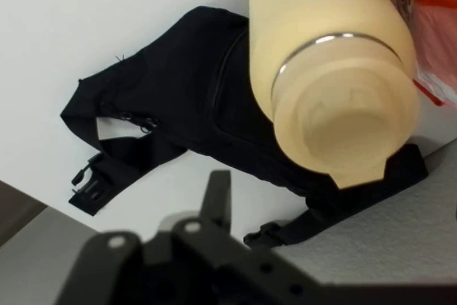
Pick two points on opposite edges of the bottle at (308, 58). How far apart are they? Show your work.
Actual size ≈ 8.6 cm
Opposite edges: (250, 61), (414, 54)
Apparent size = sqrt((414 - 250)^2 + (61 - 54)^2) = 164 px
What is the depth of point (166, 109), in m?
0.40
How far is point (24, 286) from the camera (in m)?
1.32
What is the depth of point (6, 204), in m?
1.76
